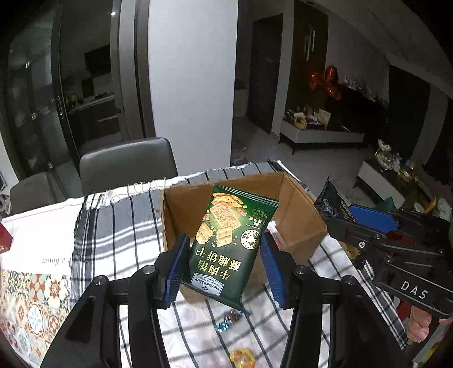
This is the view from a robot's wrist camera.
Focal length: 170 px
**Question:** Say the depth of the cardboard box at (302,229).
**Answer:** 29.3 cm.

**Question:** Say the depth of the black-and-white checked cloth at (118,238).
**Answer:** 35.8 cm.

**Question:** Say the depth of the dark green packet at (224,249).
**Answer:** 11.3 cm.

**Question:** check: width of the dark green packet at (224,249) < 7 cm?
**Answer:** Yes.

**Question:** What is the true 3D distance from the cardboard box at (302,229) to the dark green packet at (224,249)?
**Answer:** 23.3 cm.

